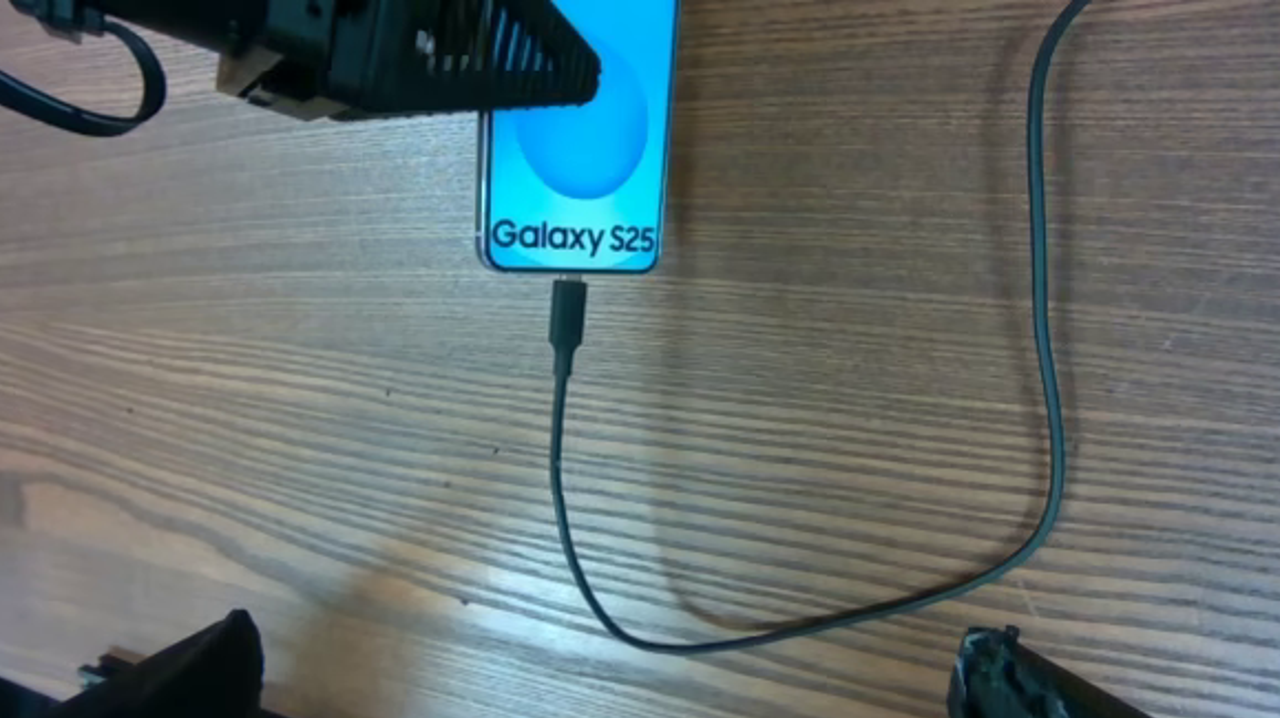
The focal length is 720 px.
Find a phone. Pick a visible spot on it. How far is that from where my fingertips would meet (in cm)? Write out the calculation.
Where the fingertips would meet: pixel (606, 658), depth ≈ 9.5 cm
Phone: pixel (573, 164), depth ≈ 24.9 cm
Ahead = object depth - fingertip depth = 24.9 - 9.5 = 15.4 cm
Right of the fingertips ≈ -1.2 cm
Down from the fingertips ≈ -11.5 cm
Total distance = √(ahead² + right² + down²) = √(15.4² + (-1.2)² + (-11.5)²) = 19.3 cm
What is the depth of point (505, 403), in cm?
32.3
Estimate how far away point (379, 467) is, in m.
0.36
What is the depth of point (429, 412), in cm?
34.1
